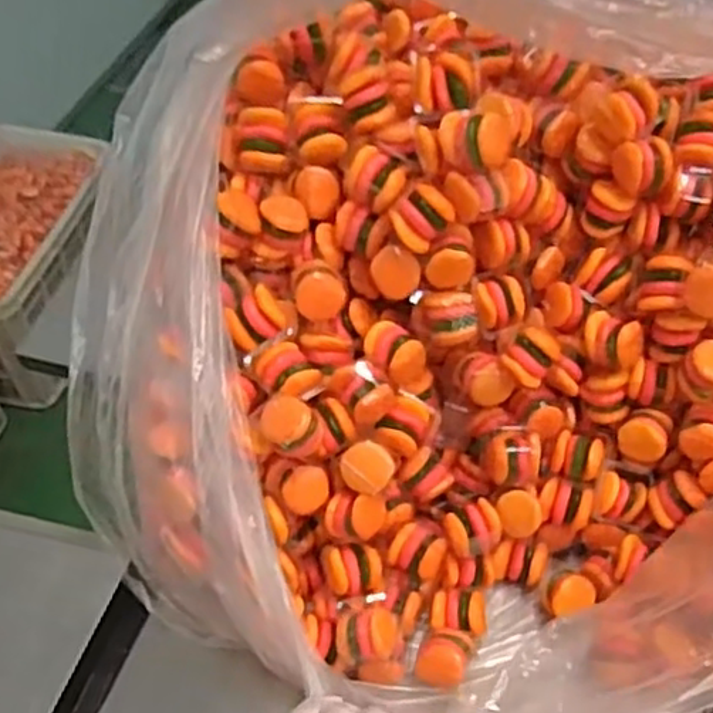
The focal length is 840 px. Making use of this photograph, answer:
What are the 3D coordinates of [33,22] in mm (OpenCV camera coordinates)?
(-656, -669, 2006)

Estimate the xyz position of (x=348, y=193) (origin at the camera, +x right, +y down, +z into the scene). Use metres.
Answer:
(-0.001, -0.089, 0.513)

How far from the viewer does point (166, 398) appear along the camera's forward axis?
1.645ft

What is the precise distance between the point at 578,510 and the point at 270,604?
0.203 meters

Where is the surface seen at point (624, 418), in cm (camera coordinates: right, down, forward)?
(17.1, 4.1, 51.5)

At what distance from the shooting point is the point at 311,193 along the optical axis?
526mm

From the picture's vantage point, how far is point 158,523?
0.494 meters

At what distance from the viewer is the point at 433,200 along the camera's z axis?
0.495m

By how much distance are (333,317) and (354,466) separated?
0.322ft

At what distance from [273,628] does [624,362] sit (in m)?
0.264

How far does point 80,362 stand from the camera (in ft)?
1.722

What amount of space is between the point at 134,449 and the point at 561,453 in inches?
10.28

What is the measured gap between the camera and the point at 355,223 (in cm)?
51.8

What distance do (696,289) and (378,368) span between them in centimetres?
19.0

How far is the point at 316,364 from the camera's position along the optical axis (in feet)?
1.656

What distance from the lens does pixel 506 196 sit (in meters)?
0.504

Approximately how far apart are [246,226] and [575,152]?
20.7 cm

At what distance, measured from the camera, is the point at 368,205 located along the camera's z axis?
1.687ft
